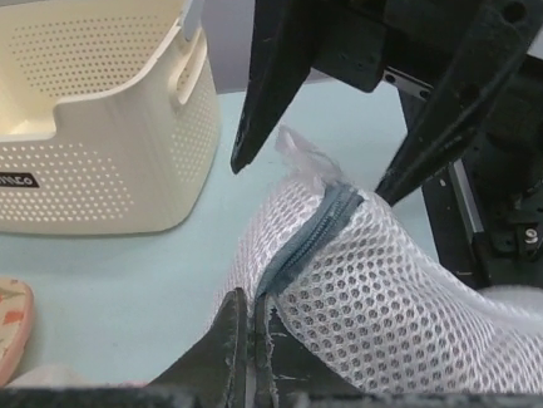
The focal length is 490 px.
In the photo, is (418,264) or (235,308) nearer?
(235,308)

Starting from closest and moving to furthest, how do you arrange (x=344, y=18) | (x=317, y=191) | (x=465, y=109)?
(x=317, y=191) → (x=465, y=109) → (x=344, y=18)

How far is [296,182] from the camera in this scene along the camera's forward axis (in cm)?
15.9

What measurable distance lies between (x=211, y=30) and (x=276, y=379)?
0.741 metres

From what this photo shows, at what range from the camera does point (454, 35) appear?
0.212 metres

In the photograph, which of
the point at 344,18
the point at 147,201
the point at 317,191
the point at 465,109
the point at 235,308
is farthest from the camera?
the point at 147,201

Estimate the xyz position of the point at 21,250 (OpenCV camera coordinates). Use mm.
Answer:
(-299, 56, 573)

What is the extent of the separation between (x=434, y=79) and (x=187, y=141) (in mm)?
334

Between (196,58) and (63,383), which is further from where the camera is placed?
(196,58)

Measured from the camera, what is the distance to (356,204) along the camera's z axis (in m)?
0.150

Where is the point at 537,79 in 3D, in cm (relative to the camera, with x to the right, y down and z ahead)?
(22.5, -10.4, 42.8)

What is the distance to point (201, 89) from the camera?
56.6 centimetres

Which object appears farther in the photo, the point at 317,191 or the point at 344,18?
the point at 344,18

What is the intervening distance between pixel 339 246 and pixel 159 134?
0.361 meters

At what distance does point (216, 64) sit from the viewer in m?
0.793

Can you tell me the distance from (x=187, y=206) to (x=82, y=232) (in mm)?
128

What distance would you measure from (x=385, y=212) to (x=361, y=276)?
2.2cm

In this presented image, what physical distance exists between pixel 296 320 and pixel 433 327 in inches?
1.73

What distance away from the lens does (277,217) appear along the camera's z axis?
0.503 ft

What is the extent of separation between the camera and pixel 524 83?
1.416 ft

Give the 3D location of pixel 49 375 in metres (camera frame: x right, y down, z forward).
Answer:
(-0.176, 0.136, 0.372)

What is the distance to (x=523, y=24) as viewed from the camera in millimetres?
177

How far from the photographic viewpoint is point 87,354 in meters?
0.462
